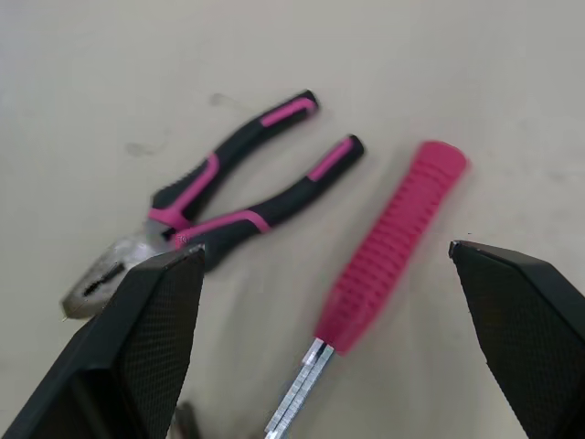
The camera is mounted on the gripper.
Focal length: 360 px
which one closer to camera, the pink-handled hammer at pixel (x=393, y=238) or the pliers at pixel (x=244, y=144)?
pink-handled hammer

What's the distance from my viewpoint to the spot at (x=411, y=161)? [cm] Number only.
17.4

What's the depth of the spot at (x=325, y=174) in this frame? [cm] Number only.
16.1

How much distance separates the camera from the spot at (x=360, y=288)? [cm] Number only.
14.4

